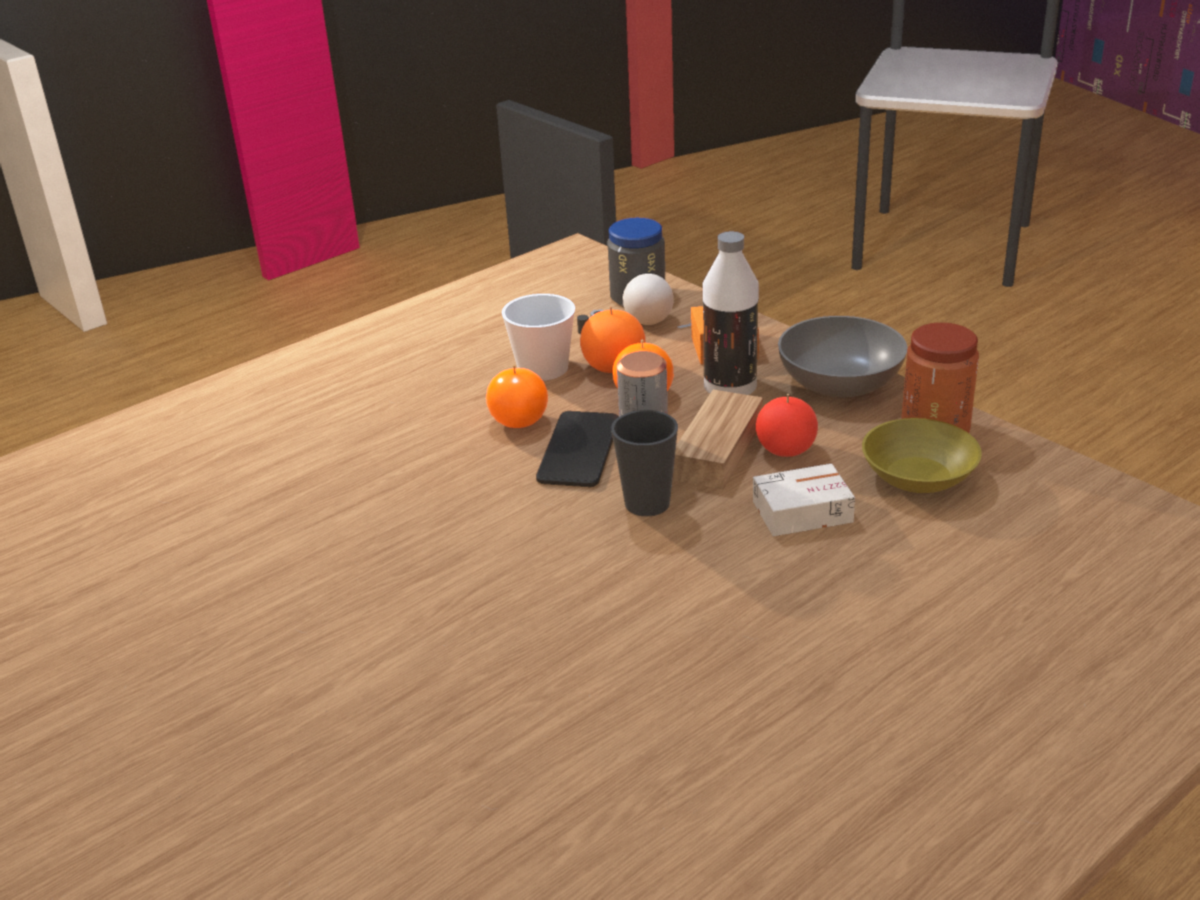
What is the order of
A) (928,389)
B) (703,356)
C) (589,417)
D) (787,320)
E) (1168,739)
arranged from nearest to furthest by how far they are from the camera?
(1168,739) → (928,389) → (589,417) → (703,356) → (787,320)

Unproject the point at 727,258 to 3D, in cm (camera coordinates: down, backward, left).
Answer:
(-22.0, -155.0, -14.6)

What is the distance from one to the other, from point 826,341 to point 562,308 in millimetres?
333

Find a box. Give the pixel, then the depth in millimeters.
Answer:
(803,499), 1387 millimeters

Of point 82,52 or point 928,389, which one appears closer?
point 928,389

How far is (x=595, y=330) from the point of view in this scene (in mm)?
1652

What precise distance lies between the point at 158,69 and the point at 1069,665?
9.799ft

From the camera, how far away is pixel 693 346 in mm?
1742

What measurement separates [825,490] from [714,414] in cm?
18.8

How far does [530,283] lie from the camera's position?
192.2 cm

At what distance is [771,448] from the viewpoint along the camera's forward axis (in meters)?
1.494

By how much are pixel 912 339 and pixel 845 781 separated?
562 mm

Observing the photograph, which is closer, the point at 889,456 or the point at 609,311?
the point at 889,456

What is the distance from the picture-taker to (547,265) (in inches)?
77.56

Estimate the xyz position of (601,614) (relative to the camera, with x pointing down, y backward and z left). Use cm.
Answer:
(15.8, -129.9, -0.1)

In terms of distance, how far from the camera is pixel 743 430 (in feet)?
4.930

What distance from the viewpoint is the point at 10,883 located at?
41.66 inches

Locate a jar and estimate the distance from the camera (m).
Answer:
(634,253), 1.790 m

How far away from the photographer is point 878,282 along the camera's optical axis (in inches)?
135.05
